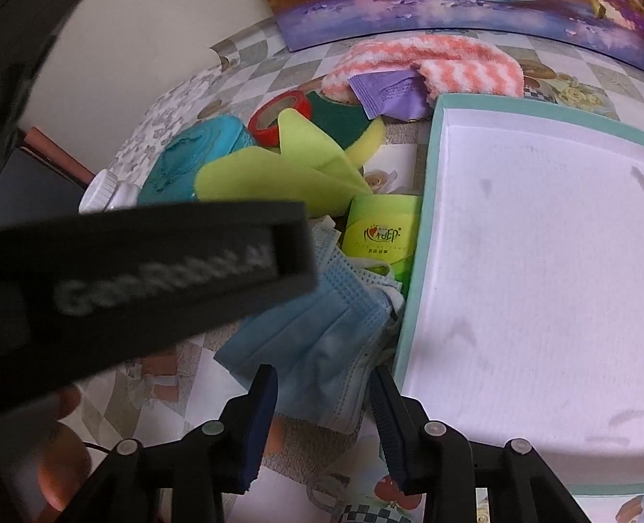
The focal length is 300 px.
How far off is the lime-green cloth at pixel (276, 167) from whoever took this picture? 6.0 inches.
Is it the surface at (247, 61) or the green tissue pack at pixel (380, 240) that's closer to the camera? The green tissue pack at pixel (380, 240).
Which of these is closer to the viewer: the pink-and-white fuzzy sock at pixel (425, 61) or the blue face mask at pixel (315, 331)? The blue face mask.
